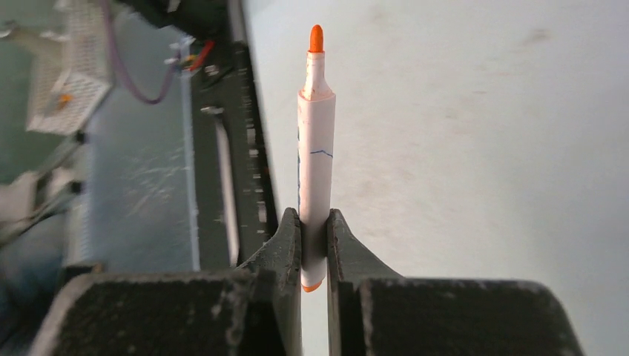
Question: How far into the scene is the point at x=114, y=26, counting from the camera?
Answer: approximately 76.1 cm

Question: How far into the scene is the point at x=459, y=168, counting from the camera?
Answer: approximately 24.5 cm

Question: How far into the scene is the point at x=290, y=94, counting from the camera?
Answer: approximately 36.9 cm

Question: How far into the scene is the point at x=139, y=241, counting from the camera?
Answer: approximately 49.9 cm

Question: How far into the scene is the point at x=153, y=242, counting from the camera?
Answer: approximately 47.3 cm

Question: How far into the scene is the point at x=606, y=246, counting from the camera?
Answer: approximately 18.8 cm

